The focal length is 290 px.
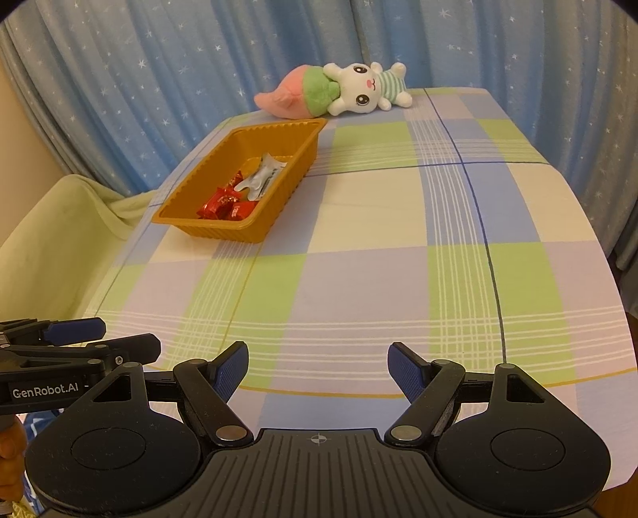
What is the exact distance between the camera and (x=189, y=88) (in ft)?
2.621

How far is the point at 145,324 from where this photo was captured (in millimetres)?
366

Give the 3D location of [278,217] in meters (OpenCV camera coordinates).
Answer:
(-0.058, -0.085, 0.427)

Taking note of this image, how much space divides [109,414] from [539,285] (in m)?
0.347

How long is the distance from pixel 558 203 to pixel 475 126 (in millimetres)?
247

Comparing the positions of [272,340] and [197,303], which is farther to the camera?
[197,303]

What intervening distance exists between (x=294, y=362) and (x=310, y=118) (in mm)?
563

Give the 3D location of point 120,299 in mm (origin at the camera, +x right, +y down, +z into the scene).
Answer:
(-328, 39, 416)

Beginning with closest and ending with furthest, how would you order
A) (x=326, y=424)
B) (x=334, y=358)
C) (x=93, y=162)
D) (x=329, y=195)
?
(x=326, y=424), (x=334, y=358), (x=329, y=195), (x=93, y=162)

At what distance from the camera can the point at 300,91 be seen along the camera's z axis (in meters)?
0.549

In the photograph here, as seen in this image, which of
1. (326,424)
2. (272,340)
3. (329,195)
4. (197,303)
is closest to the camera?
(326,424)

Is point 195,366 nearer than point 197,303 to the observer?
Yes

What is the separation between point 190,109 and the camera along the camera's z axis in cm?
87.3

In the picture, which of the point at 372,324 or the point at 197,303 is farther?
the point at 197,303

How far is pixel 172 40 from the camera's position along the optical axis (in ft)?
2.092

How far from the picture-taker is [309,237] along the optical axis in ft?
1.261

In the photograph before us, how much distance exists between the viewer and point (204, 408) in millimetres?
65

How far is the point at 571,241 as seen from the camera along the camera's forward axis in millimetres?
266

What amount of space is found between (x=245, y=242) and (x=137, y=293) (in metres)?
0.199

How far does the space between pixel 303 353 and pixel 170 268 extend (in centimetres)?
27.1

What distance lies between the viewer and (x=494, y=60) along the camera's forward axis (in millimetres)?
582

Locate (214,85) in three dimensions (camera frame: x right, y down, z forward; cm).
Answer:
(-33.9, -62.1, 78.6)

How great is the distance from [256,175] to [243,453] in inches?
18.57
